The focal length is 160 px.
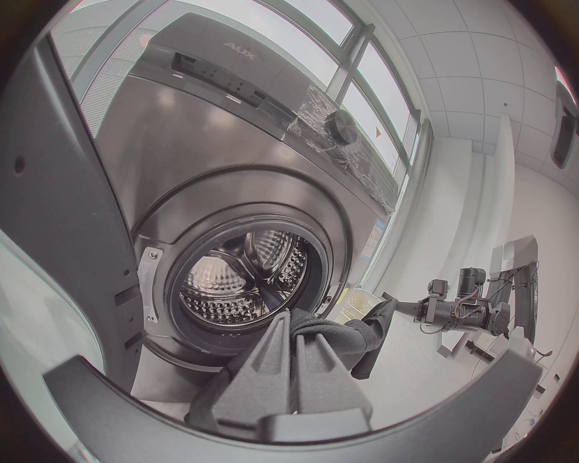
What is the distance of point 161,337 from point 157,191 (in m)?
0.25

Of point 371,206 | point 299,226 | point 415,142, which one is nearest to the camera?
point 299,226

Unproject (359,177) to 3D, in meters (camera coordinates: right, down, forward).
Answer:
(0.135, -0.104, 0.278)

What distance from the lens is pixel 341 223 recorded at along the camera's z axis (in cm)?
31.3

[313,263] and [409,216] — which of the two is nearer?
[313,263]

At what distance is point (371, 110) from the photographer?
3.964 feet

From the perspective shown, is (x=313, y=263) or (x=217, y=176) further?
(x=313, y=263)

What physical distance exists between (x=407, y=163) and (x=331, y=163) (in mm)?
2382

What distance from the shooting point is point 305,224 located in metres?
0.26

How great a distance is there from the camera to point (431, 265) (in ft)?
5.30

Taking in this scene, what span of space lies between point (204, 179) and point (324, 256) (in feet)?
0.83

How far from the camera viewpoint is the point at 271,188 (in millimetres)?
216

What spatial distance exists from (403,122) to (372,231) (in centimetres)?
231.8

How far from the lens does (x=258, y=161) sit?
188 millimetres

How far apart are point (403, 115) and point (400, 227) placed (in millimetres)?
1540

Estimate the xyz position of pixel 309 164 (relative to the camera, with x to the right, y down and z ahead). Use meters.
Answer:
(0.031, -0.101, 0.222)

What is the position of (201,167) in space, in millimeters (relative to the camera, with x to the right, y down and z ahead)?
(-100, -74, 158)

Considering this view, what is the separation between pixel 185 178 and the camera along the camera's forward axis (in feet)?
0.51

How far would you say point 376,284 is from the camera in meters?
1.94

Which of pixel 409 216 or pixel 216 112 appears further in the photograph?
pixel 409 216

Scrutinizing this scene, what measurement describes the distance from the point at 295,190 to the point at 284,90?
14.3cm

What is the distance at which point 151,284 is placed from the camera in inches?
6.52

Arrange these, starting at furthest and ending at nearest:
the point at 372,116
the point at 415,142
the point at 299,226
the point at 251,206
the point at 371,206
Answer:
the point at 415,142, the point at 372,116, the point at 371,206, the point at 299,226, the point at 251,206
